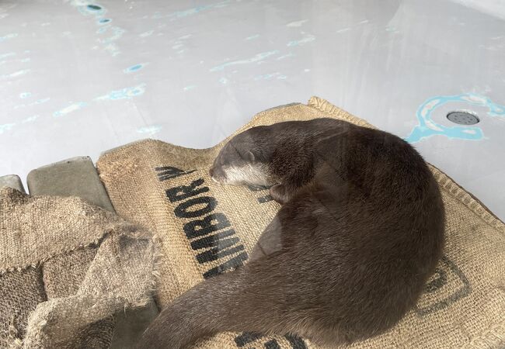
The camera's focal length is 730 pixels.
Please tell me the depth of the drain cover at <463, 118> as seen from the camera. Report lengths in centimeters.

About 213.9 cm

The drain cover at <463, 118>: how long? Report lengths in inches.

About 3.7 in

